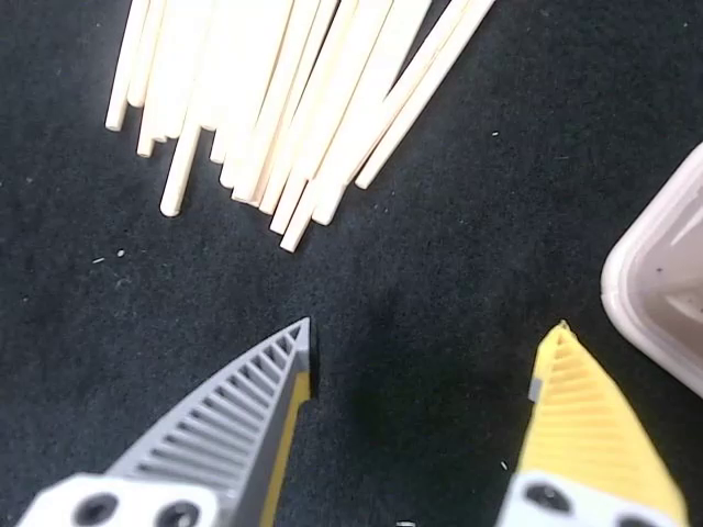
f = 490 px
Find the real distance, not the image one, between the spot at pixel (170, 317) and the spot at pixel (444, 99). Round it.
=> That's roughly 0.13 m.
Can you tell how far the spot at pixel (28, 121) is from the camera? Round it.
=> Approximately 0.21 m.
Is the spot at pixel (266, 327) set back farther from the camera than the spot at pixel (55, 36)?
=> no
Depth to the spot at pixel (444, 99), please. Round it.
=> 0.18 m or so.
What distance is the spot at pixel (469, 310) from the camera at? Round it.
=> That's 0.17 m.
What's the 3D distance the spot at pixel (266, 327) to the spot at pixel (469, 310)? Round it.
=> 0.07 m
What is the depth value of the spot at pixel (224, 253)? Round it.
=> Approximately 0.19 m.
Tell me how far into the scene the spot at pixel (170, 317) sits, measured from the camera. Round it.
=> It's 0.19 m away.
